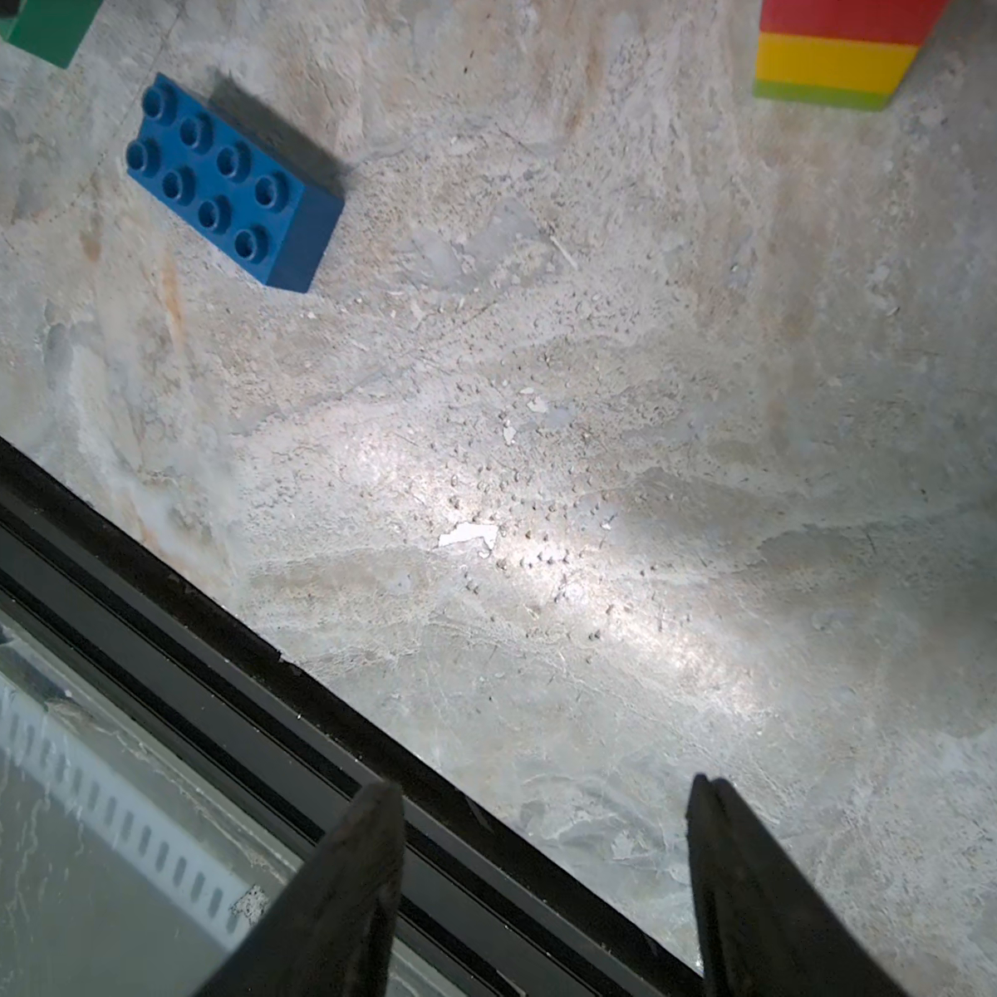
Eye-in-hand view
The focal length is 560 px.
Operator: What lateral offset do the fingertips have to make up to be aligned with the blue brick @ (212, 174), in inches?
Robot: The lateral shift required before the jaws line up with the blue brick @ (212, 174) is 3.9 inches to the left.
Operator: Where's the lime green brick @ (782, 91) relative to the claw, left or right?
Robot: To bring the tool in line with the lime green brick @ (782, 91), nudge it right.
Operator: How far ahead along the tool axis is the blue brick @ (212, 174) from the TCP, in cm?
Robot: The remaining forward travel before the fingers are even with the blue brick @ (212, 174) is 12.9 centimeters.
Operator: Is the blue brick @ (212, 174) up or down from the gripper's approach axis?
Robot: For pointing at the blue brick @ (212, 174), the required vertical shift in the gripper's frame is up.
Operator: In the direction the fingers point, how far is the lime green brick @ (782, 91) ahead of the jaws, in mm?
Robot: The forward offset of the lime green brick @ (782, 91) from the gripper's fingertips along the approach axis is 102 millimeters.
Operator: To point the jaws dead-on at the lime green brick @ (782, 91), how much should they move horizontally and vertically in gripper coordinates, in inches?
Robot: To center the lime green brick @ (782, 91) on the tool axis, the gripper moves 2.4 inches to the right and 4.3 inches up.
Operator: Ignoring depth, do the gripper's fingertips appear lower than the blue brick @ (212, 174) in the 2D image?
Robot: Yes.
